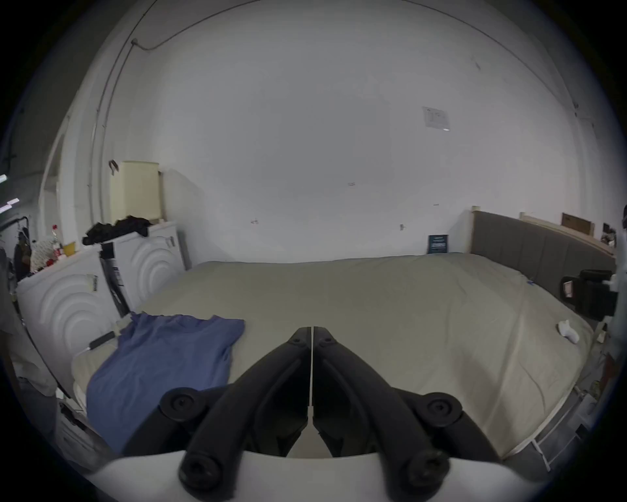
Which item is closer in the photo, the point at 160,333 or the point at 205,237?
the point at 160,333

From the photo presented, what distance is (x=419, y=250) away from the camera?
1.18 metres

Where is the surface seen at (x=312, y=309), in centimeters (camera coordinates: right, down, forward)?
(-0.7, 20.5, 63.7)

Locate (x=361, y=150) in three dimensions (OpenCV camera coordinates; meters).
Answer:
(0.294, -0.629, 1.018)

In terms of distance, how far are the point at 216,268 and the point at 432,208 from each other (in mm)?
1501

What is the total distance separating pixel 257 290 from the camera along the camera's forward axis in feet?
2.60

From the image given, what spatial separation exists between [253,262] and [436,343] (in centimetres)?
117.1

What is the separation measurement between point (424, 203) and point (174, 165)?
1.87m

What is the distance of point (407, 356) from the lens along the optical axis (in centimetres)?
38.4

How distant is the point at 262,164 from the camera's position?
107.0 centimetres

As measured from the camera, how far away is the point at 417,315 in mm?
535

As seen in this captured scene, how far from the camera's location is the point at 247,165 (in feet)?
3.53

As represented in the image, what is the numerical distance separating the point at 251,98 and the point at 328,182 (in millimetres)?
807

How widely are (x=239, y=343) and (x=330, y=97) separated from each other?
1.38 meters

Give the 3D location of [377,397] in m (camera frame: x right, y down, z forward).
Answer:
(0.022, 0.052, 0.050)

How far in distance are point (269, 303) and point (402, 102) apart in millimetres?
1451

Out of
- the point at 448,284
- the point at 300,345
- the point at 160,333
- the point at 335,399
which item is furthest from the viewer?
the point at 448,284

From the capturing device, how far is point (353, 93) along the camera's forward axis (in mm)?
900

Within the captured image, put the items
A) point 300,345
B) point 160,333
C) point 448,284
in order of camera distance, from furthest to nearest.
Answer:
point 448,284, point 160,333, point 300,345

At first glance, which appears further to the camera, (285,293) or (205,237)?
(205,237)

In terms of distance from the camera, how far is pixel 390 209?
1.11 metres

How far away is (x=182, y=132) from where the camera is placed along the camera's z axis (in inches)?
39.12

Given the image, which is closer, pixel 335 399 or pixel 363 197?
pixel 335 399
